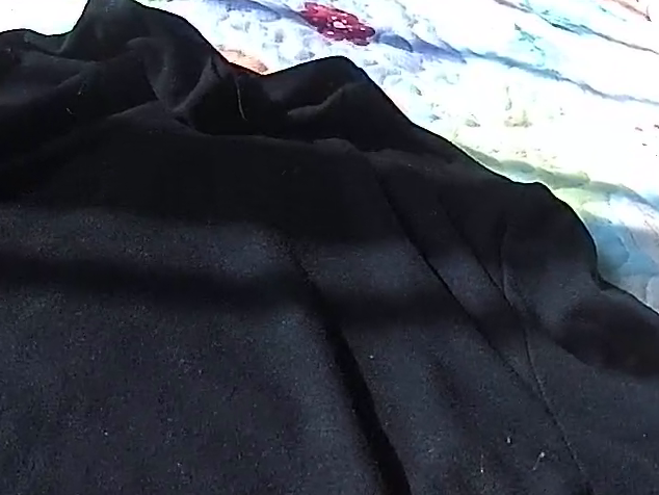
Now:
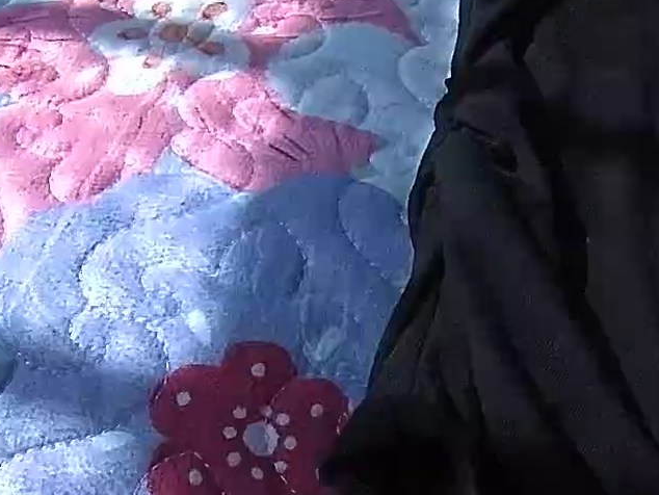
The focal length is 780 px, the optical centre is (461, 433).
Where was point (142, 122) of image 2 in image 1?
out of view
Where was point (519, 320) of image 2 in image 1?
out of view
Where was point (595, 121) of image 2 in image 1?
out of view
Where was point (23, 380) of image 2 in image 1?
out of view
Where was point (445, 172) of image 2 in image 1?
out of view
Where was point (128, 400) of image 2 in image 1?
out of view
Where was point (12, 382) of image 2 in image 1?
out of view
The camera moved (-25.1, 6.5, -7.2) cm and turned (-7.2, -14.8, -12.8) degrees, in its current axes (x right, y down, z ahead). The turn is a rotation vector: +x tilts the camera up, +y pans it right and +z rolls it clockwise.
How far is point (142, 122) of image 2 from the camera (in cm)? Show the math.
In image 1: out of view, so can't triangulate
Depth ≈ 19.6 cm
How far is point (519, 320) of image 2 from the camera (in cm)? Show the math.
In image 1: out of view, so can't triangulate
Depth ≈ 18.1 cm
